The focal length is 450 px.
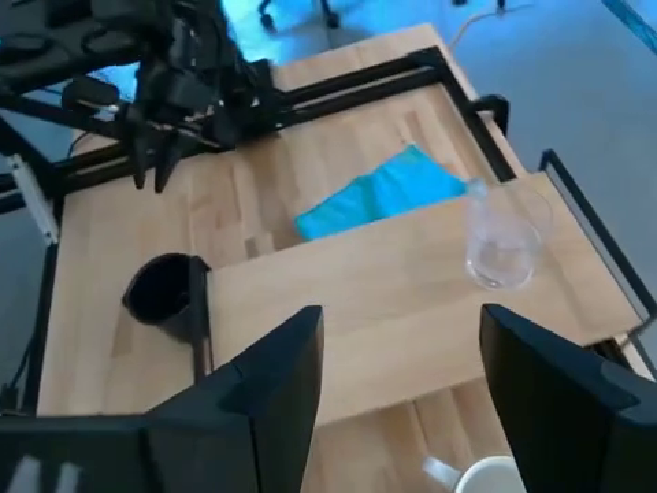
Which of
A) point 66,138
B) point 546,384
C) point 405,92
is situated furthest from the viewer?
point 66,138

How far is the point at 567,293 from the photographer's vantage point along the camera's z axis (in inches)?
16.12

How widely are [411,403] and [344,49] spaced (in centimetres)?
70.4

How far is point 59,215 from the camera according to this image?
823 mm

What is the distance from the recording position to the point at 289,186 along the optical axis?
29.44 inches

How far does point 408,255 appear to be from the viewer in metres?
0.470

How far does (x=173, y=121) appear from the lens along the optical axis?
53.6cm

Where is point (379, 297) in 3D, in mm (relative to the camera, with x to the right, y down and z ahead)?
(54, 52, 451)

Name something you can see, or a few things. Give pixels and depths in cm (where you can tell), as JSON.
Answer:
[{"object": "glass cup", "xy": [500, 247]}, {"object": "cloth", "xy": [378, 195], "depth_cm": 69.5}]

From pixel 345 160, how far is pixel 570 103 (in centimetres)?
163.8

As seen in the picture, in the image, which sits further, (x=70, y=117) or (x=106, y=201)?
(x=106, y=201)

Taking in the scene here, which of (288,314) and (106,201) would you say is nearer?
(288,314)

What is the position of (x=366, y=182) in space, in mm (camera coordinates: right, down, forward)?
(62, -102, 712)

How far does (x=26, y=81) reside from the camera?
3.254 feet

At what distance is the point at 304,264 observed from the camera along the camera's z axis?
19.34 inches

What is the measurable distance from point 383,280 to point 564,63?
6.926ft

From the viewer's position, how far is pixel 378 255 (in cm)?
47.8

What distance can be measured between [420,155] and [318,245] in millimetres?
311
